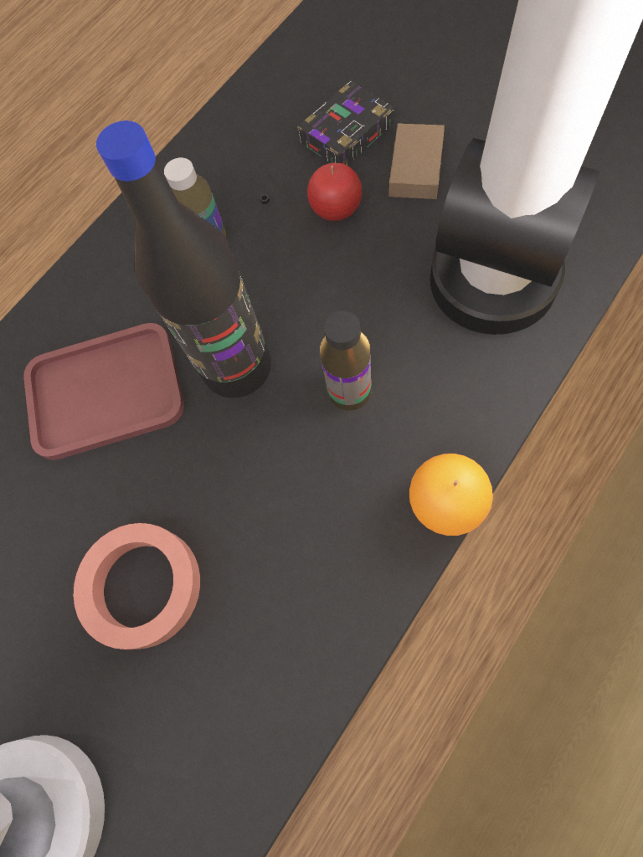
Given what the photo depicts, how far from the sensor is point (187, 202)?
2.009ft

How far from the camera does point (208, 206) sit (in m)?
0.63

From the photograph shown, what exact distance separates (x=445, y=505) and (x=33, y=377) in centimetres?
45.9

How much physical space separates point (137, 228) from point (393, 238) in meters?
0.34

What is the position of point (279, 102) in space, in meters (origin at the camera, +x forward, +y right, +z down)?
(0.756, -0.054, -0.419)

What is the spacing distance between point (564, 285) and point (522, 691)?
645 millimetres

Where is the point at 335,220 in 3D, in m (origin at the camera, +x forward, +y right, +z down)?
(0.668, 0.016, -0.236)

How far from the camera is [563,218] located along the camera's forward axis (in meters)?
0.48

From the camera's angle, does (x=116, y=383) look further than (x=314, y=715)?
Yes

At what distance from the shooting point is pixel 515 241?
1.641ft

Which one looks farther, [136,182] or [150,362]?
[150,362]

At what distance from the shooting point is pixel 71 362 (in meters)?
0.65

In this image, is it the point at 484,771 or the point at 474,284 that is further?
the point at 484,771

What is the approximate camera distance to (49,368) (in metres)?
0.65

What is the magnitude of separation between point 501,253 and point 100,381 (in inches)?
16.80

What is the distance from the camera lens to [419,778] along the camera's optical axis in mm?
1126

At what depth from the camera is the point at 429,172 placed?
666mm
